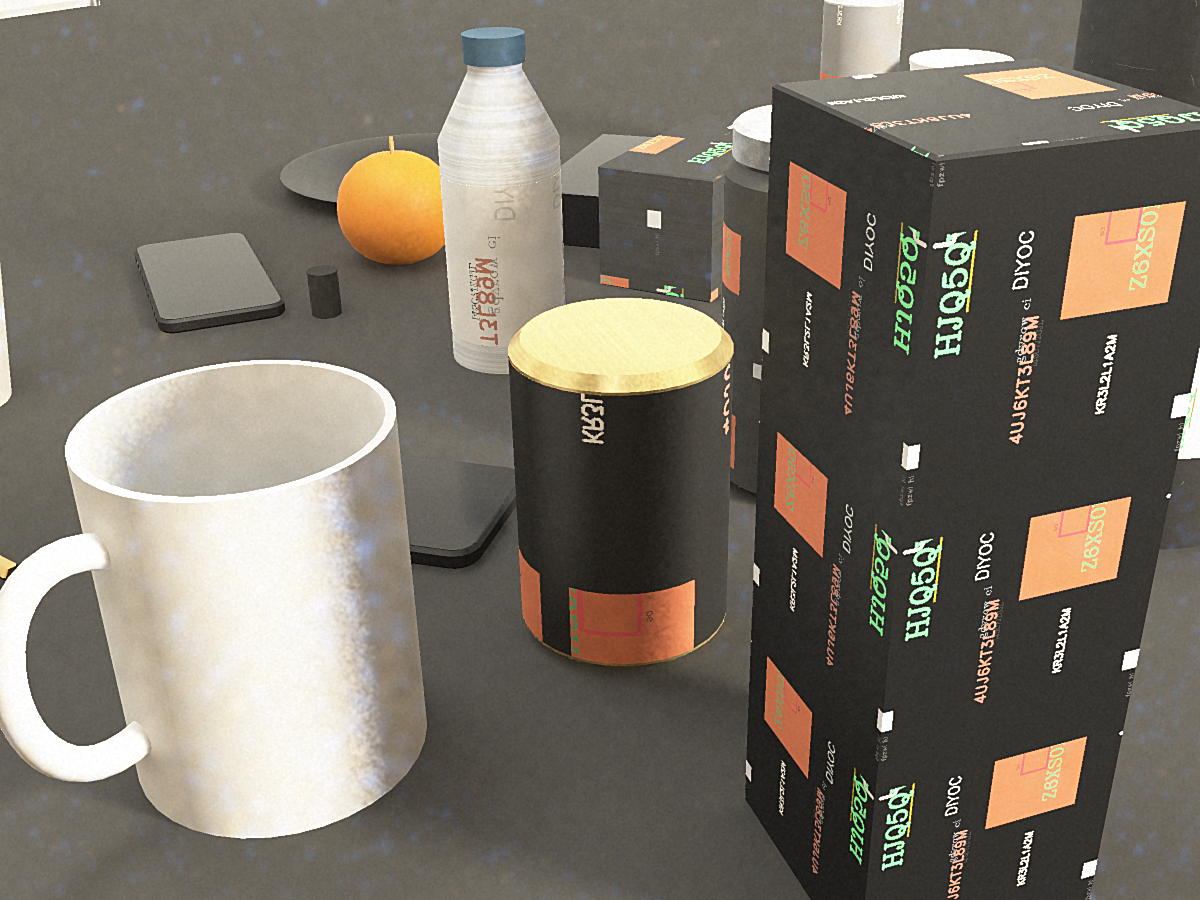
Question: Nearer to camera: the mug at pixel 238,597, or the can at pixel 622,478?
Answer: mug

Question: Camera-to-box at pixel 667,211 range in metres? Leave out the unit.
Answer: 0.754

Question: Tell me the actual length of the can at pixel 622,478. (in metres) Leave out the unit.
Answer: 0.126

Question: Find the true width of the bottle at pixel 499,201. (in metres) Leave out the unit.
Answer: 0.058

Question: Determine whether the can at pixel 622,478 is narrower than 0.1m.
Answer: Yes

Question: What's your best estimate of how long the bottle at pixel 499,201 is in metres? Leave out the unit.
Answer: 0.168

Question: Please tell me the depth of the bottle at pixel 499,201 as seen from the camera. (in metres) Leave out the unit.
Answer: 0.641

